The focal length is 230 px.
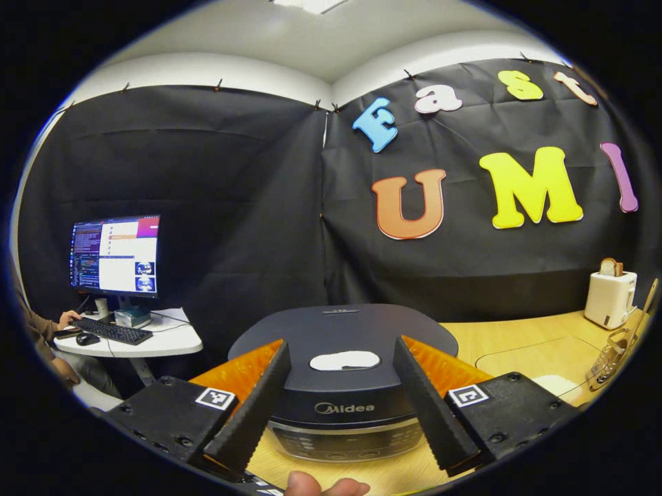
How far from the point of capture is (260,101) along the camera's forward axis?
2.764 feet

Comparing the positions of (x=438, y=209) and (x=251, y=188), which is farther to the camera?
(x=251, y=188)

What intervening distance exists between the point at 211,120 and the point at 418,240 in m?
1.046

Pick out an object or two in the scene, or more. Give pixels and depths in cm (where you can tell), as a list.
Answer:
- desk [172,341]: 40.1 cm
- wooden spoon [647,306]
- rice cooker [343,386]: 10.9 cm
- lit monitor [116,255]
- wooden table [513,344]: 34.0 cm
- wire chopstick holder [609,355]

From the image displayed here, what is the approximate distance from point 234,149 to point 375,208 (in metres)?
0.688

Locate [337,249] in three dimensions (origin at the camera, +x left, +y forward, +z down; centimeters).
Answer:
(-2.9, 96.0, 0.5)

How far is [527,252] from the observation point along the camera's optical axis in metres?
0.453

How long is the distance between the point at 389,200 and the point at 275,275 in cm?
58.4

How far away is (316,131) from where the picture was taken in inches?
41.69

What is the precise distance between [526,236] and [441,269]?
31.1 centimetres

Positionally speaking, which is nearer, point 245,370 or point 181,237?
point 245,370

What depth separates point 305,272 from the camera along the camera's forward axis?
0.951 meters

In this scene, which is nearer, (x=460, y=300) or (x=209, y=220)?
(x=460, y=300)

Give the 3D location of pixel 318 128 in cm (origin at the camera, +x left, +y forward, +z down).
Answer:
(7.9, 106.9, -76.7)

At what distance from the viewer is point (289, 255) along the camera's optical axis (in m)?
0.940

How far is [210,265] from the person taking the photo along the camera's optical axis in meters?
0.807

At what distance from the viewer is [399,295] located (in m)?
0.755

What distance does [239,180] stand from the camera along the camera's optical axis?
0.849m
